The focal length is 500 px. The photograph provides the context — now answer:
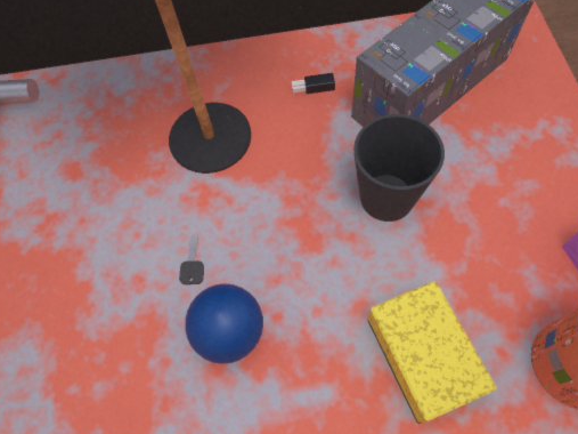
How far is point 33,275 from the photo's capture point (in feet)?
1.627

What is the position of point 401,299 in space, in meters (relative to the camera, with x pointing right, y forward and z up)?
(0.095, 0.425, -0.070)

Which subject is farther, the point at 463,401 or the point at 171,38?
the point at 171,38

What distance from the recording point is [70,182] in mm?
541

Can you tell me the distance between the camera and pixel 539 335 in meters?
0.430

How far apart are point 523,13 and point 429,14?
103mm

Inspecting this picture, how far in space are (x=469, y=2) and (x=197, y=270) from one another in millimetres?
374

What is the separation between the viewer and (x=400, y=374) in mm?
408

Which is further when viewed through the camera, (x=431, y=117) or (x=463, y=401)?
(x=431, y=117)

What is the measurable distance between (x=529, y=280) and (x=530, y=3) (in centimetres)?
27.5

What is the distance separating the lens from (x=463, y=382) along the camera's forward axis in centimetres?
39.5

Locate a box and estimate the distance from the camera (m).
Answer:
(442,48), 0.469 m

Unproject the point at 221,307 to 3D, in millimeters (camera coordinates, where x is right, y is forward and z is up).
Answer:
(-54, 403, -73)

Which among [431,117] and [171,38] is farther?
[431,117]

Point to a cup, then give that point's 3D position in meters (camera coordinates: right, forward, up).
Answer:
(396,163), at (0.107, 0.500, 0.053)

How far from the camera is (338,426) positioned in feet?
1.384

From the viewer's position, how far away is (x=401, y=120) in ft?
1.479

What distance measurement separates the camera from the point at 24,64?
96.6 centimetres

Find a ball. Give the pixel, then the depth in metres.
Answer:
(224, 323), 0.398 metres

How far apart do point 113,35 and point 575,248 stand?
2.771 feet
